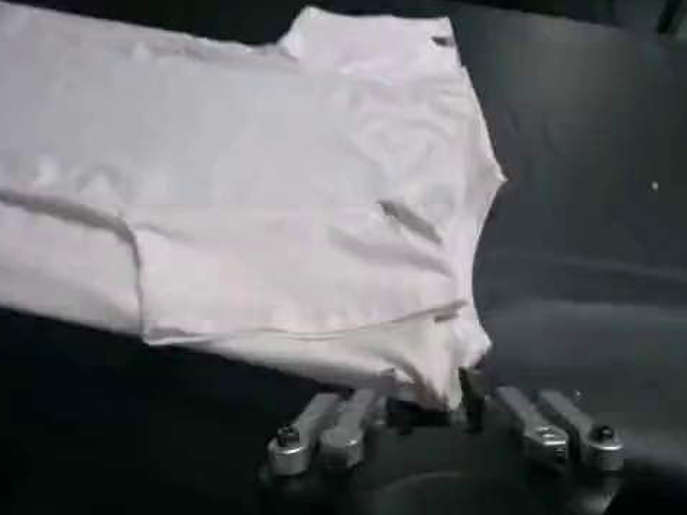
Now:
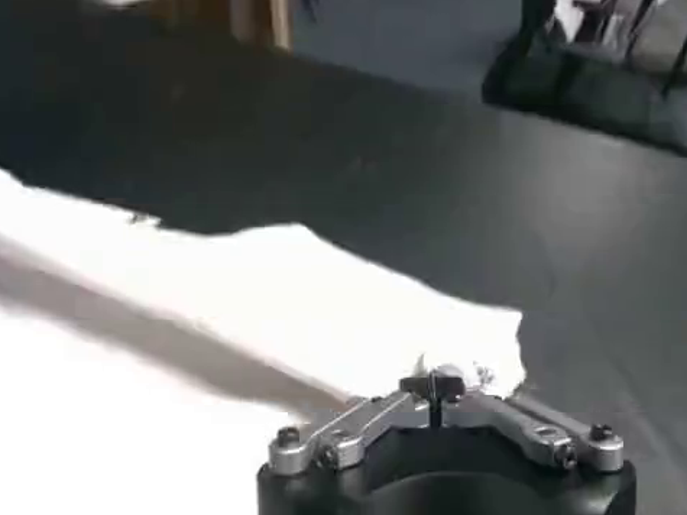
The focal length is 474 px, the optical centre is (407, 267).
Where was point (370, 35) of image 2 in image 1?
out of view
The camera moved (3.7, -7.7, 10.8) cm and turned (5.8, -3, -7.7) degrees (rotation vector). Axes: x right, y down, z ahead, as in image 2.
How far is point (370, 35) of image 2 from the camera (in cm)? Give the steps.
In image 1: out of view, so can't triangulate
Depth by eye: about 322.1 cm
